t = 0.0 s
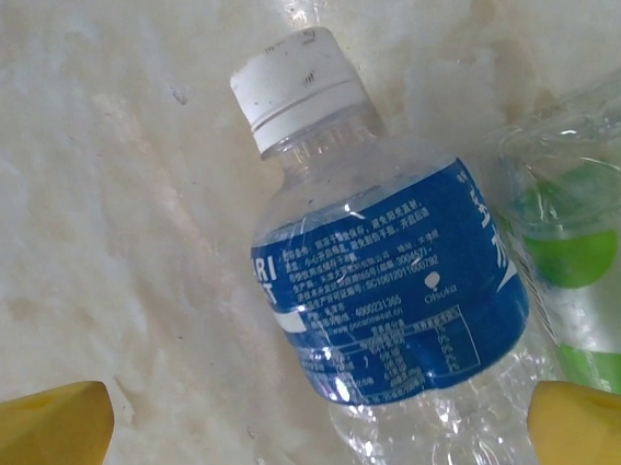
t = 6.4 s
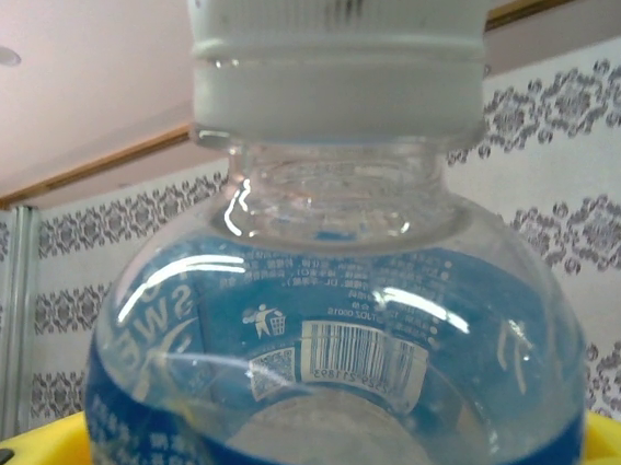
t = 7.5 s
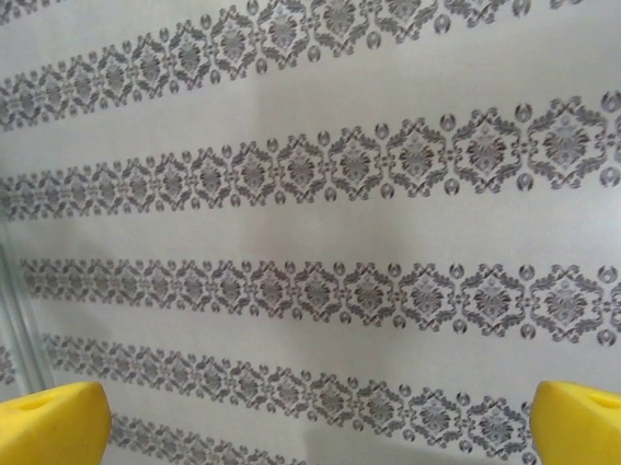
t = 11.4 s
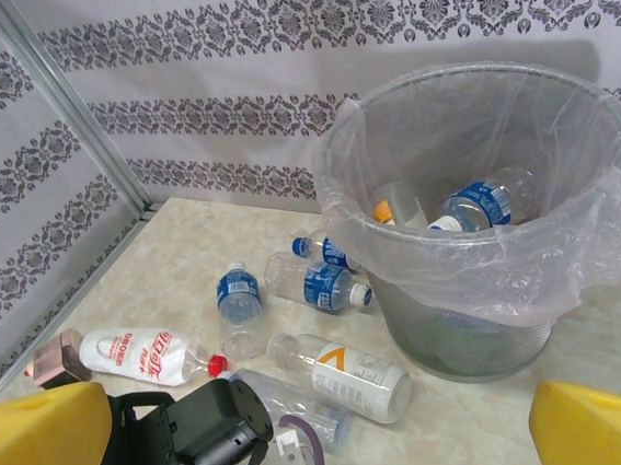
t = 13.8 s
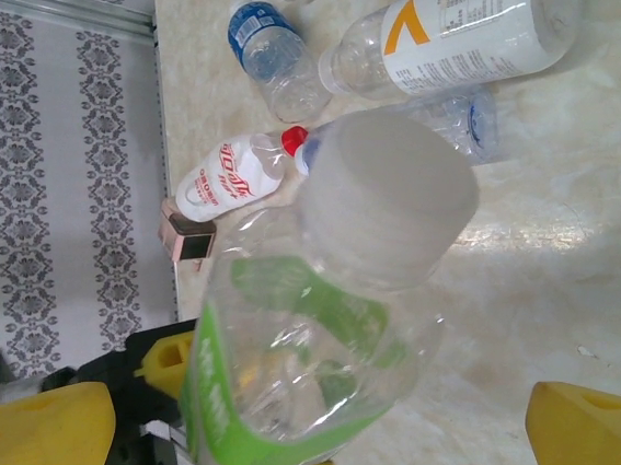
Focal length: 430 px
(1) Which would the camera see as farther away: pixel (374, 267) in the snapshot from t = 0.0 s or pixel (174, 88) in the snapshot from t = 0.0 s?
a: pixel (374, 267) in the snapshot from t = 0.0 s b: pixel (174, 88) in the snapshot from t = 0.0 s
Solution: b
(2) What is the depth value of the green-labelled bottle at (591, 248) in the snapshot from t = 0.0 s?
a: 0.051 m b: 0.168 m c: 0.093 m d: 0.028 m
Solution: c
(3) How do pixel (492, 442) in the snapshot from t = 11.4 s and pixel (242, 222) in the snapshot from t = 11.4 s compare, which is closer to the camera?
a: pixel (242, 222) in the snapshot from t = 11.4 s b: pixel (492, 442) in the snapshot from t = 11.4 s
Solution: b
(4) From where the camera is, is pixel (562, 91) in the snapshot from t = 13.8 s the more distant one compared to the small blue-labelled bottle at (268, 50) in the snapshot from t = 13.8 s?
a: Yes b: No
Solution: b
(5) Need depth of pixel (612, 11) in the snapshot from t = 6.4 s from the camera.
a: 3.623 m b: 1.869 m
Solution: b
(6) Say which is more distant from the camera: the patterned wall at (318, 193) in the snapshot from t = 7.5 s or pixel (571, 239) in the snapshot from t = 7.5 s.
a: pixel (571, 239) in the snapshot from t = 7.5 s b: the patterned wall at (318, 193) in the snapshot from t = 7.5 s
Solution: b
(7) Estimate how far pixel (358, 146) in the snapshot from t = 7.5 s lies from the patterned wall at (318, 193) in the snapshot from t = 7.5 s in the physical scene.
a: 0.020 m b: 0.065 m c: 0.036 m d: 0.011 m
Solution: b
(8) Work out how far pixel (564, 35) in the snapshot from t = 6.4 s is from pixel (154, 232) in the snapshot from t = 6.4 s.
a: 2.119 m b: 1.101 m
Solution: a
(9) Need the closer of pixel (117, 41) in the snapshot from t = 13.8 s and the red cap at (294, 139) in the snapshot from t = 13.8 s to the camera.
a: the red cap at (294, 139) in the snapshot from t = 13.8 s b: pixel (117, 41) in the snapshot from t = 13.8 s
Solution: a
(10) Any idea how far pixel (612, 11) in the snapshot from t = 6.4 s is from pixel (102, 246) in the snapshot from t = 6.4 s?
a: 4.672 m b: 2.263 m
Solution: b
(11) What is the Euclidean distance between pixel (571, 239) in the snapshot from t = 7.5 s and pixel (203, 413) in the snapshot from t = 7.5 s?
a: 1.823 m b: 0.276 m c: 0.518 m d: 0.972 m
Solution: c
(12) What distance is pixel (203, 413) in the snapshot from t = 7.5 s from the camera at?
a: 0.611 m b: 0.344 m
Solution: a
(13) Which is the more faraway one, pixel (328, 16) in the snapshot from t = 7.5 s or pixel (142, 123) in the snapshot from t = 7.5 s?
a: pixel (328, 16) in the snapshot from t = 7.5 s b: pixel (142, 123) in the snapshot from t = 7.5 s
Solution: b
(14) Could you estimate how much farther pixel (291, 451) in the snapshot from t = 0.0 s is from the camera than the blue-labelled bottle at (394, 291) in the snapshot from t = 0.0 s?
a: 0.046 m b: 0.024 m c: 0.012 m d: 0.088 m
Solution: d
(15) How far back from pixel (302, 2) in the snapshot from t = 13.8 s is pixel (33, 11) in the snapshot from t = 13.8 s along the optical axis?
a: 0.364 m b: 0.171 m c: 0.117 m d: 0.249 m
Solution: d
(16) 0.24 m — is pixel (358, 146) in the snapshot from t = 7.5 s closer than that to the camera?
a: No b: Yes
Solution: a
